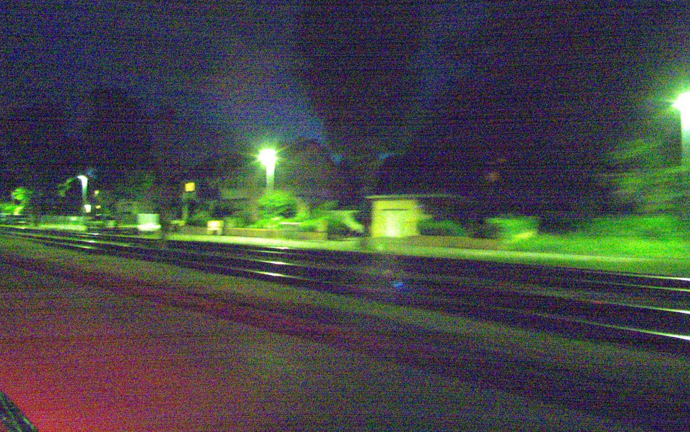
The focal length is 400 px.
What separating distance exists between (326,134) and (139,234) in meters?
20.2

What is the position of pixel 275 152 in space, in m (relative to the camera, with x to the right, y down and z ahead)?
(-8.01, -7.05, 45.69)

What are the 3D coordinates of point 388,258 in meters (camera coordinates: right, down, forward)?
(1.56, 1.47, 14.51)

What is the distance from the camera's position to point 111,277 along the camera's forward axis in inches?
357

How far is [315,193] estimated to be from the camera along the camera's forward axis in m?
42.3

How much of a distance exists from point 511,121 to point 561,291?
26.8m

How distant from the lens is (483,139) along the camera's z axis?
31075 millimetres

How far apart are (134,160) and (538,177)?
30.5m

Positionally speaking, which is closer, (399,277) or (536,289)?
(536,289)

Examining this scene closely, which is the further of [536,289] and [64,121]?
[64,121]

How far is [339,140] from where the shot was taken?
1581 centimetres

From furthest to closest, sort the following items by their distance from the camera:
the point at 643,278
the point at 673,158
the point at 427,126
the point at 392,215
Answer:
the point at 392,215 → the point at 673,158 → the point at 427,126 → the point at 643,278

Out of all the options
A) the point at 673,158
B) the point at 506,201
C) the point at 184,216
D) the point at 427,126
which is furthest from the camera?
the point at 184,216

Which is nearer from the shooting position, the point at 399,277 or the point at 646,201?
the point at 399,277

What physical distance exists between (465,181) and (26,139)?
45.8m

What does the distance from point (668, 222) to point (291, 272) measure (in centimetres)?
1874

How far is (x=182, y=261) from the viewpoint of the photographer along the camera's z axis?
14392 millimetres

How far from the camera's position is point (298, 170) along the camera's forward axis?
42390mm

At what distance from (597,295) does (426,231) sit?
14.9 meters

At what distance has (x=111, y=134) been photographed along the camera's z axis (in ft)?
95.6

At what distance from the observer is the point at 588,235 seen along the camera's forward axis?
75.0 ft

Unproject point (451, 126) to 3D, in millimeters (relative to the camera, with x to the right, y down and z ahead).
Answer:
(8816, -7219, 33654)

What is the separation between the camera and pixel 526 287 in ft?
30.3
